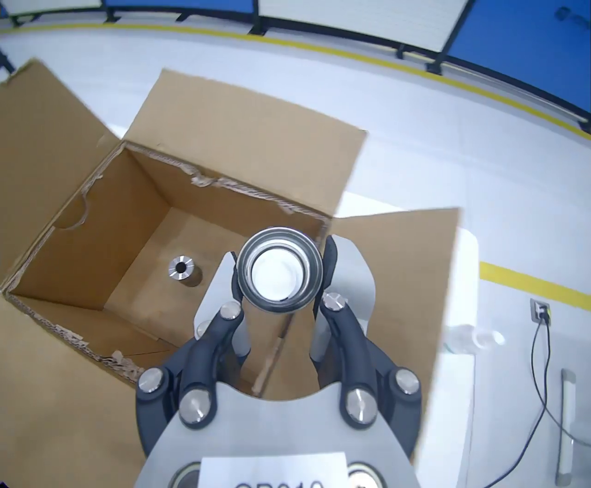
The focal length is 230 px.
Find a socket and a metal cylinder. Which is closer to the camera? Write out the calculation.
Socket: pixel (536, 305), depth ≈ 98.2 cm
Metal cylinder: pixel (183, 270), depth ≈ 34.8 cm
Compare the depths: 34.8 < 98.2
Closer to the camera: metal cylinder
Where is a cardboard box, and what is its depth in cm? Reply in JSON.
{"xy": [212, 163], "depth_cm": 27.5}
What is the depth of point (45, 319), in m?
0.221
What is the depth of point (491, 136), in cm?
146.8
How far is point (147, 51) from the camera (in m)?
1.569
